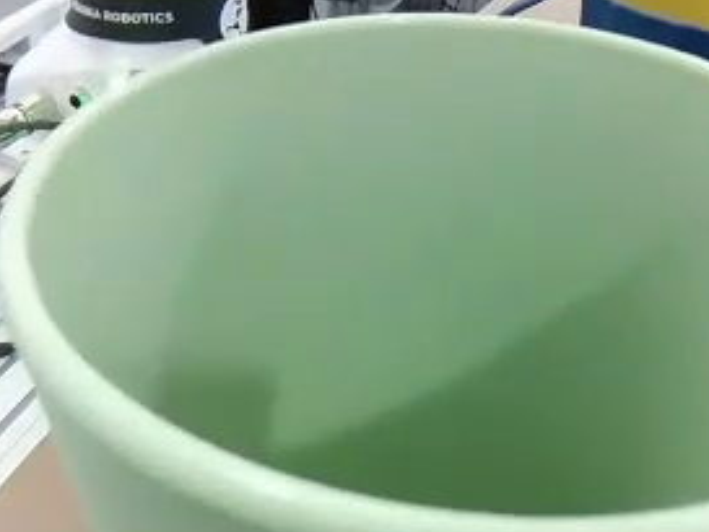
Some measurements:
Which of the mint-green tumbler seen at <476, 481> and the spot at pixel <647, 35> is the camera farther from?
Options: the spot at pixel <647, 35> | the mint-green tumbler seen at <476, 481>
the spot at pixel <647, 35>
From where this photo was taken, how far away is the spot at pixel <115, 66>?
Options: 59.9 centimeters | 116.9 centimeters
59.9 centimeters
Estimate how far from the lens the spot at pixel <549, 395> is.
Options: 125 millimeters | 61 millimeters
125 millimeters
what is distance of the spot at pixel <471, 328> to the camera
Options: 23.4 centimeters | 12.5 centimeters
12.5 centimeters
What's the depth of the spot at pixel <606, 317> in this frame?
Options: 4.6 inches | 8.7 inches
4.6 inches
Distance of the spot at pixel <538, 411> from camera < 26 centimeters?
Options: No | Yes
Yes
